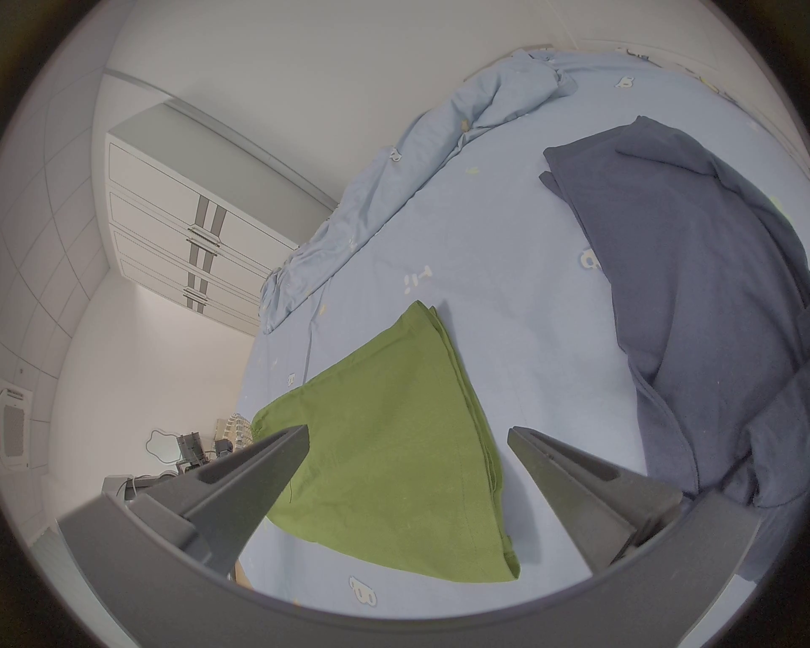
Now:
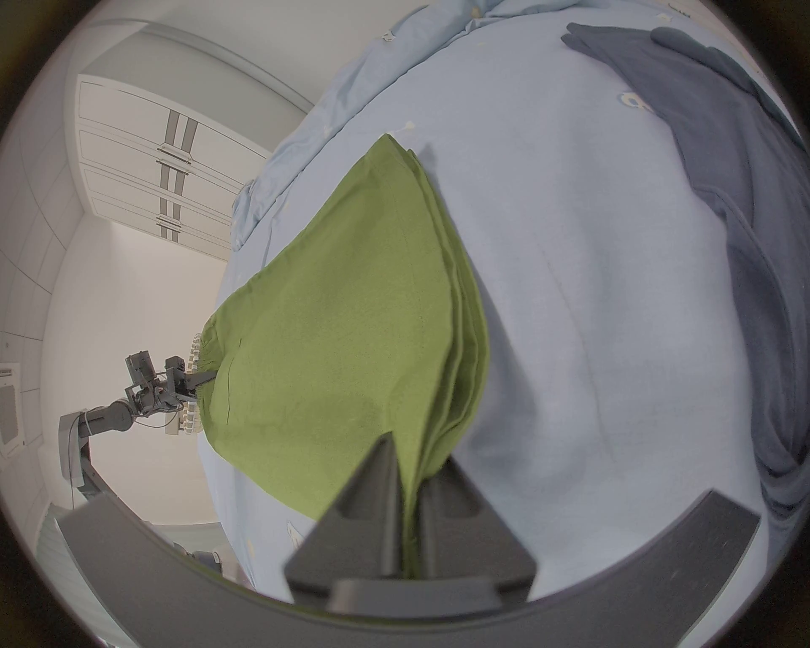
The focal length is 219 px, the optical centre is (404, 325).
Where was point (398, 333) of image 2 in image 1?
[440, 444]
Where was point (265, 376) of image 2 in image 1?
[332, 466]
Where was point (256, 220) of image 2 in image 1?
[288, 311]
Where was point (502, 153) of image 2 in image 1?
[496, 321]
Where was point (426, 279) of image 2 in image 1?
[454, 414]
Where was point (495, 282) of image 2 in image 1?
[493, 416]
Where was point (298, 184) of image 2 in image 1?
[331, 292]
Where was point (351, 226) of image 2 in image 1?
[399, 367]
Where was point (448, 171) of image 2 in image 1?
[462, 331]
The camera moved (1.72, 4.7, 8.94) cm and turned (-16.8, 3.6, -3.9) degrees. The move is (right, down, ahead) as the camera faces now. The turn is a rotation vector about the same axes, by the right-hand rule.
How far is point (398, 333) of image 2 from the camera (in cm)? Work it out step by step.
Match in image 1: (440, 444)
Lens distortion: too large to triangulate
Estimated depth ~ 11.3 cm
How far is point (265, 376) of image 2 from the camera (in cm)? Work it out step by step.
Match in image 1: (332, 466)
Lens distortion: too large to triangulate
Estimated depth ~ 18.8 cm
